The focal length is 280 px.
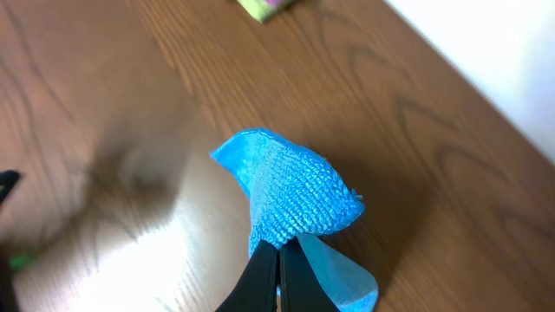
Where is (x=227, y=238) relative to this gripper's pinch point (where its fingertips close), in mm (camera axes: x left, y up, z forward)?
(66, -83, 300)

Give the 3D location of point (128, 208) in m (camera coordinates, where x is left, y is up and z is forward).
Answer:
(0.217, -0.080, 0.415)

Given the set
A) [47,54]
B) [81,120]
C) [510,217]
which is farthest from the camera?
[47,54]

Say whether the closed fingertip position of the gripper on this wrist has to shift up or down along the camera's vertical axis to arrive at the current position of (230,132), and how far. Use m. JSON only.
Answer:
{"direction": "up", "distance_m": 0.070}

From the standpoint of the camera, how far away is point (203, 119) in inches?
17.25

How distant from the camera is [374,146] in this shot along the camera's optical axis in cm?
40.8

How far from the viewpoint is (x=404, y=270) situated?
367 millimetres

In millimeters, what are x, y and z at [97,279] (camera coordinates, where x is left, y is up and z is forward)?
(252, -177, 395)

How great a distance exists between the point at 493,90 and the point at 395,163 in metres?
0.188

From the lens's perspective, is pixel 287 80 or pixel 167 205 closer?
pixel 167 205

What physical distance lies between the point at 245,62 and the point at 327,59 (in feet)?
0.427

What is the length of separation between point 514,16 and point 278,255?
0.443 metres

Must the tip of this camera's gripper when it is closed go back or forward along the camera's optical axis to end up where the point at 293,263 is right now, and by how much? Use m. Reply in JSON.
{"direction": "back", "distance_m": 0.019}

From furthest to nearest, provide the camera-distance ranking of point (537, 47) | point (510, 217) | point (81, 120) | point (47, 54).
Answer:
1. point (47, 54)
2. point (81, 120)
3. point (510, 217)
4. point (537, 47)

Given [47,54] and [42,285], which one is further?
[47,54]

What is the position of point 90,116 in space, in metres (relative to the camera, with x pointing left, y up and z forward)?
(0.300, 0.062, 0.454)

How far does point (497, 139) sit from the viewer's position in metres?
0.396

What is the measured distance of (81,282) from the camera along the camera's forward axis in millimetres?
396

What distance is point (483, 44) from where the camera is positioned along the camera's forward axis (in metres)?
0.398

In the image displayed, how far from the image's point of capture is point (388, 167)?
0.399 m

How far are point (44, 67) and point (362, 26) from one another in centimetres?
54.4

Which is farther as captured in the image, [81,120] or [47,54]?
[47,54]

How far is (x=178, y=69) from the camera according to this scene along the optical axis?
0.462 meters

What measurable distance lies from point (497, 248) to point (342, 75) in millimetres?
317

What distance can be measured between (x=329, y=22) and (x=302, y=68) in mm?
95

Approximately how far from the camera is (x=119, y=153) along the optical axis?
0.436 m

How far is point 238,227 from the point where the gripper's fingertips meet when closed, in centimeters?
31.3
